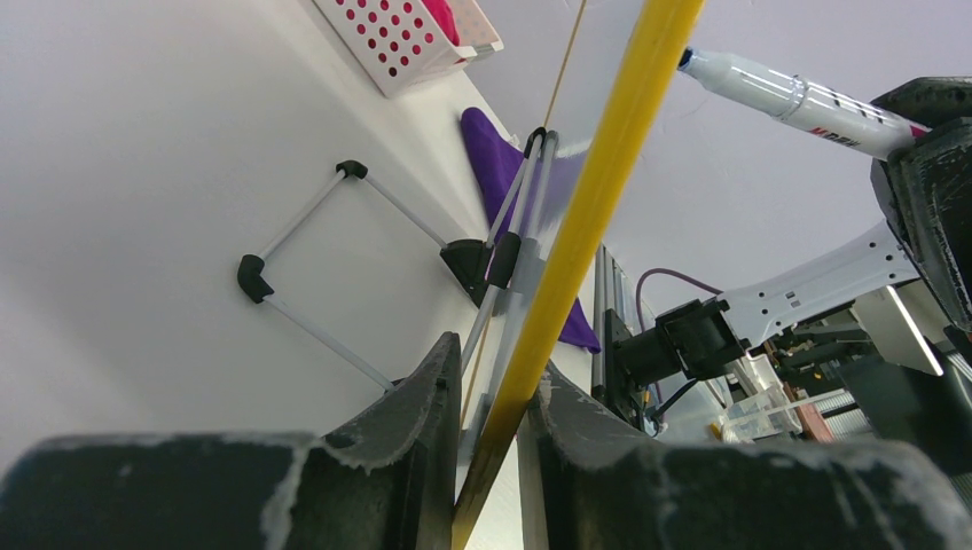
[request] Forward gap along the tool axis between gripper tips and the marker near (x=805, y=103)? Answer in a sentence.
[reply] Moving straight along its axis, the tool tip reaches the level of the marker near (x=805, y=103) after 0.5 in.
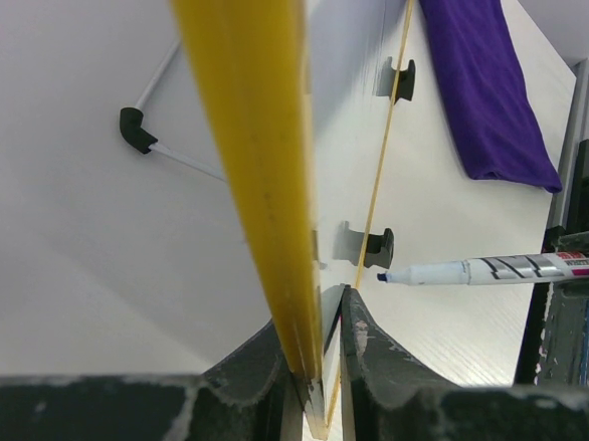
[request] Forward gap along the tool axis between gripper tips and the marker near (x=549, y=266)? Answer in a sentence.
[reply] Moving straight along its axis, the tool tip reaches the level of the marker near (x=549, y=266) after 0.3 in.
